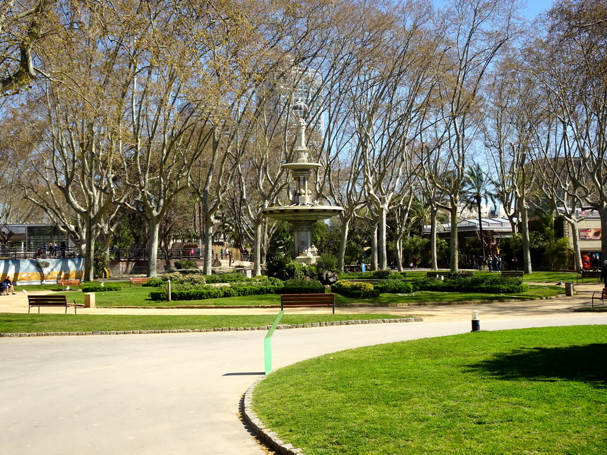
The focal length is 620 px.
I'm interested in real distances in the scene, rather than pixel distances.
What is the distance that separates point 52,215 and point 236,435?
55.2 meters

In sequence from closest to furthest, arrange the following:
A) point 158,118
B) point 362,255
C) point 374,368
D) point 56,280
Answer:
point 374,368 → point 158,118 → point 56,280 → point 362,255

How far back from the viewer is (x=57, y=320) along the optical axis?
63.5 ft

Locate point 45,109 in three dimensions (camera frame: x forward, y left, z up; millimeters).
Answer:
(37750, 15675, 7197)

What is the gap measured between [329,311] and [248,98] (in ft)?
40.7

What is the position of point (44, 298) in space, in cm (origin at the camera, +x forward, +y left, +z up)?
(2198, 917, -251)

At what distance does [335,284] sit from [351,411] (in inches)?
796

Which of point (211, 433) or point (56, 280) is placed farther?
point (56, 280)

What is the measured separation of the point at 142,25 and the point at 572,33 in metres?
13.5

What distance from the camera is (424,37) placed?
3584cm

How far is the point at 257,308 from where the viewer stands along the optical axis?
2308 centimetres

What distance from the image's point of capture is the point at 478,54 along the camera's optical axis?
3416cm

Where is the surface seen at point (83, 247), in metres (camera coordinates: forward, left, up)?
(47.47, 16.85, -1.57)

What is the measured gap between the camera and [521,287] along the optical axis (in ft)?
89.4

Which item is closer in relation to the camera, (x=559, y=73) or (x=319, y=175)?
(x=559, y=73)

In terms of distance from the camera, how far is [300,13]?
3162 cm

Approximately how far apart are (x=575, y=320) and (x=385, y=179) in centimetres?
4185

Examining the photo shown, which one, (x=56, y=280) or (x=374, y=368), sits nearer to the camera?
(x=374, y=368)

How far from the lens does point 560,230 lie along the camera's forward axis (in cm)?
4997

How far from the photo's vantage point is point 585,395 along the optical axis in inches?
281

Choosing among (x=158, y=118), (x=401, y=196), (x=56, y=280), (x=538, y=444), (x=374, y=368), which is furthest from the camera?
(x=401, y=196)

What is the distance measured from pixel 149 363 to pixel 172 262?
44031mm

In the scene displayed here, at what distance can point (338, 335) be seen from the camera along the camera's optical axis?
15445 millimetres
